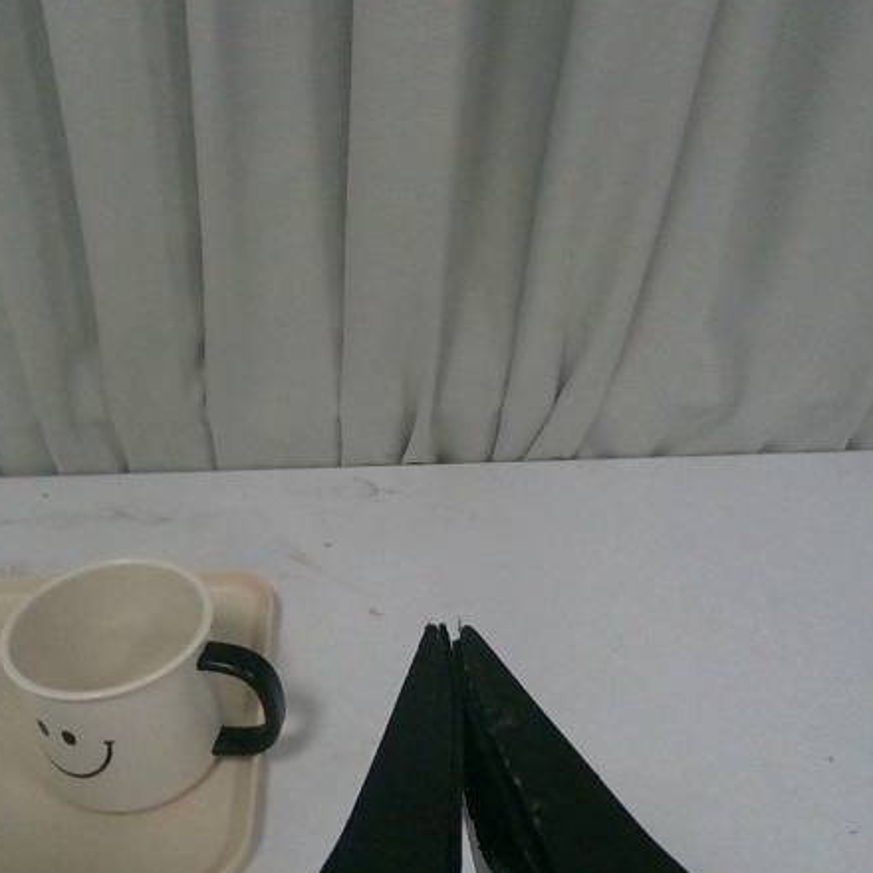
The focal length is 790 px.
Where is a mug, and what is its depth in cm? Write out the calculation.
Position in the image: (108, 651)
Endpoints: (84, 571), (190, 784)
Span in pixels = √((190 - 84)² + (784 - 571)²) = 238 px
Actual span ≈ 11.5 cm
Depth = focal length × actual span / span in pixels = 790 × 11.5 / 238 = 38.2 cm
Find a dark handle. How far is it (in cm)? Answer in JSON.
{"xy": [245, 663], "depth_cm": 35.1}
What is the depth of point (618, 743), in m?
0.409
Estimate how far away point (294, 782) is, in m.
0.389
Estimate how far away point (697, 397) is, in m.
0.602
